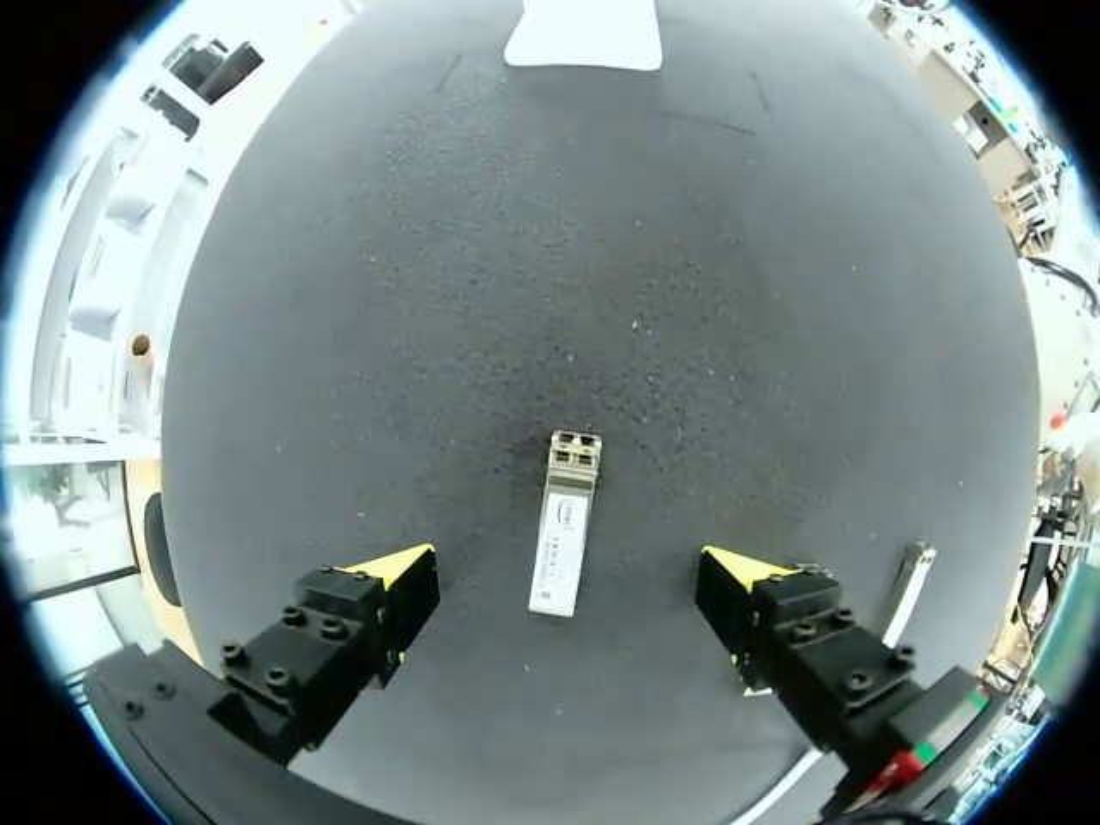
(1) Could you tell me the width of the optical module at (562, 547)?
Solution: 1.4 cm
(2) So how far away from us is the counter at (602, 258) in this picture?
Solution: 11.1 cm
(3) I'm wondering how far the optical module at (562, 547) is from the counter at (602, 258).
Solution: 9.2 cm
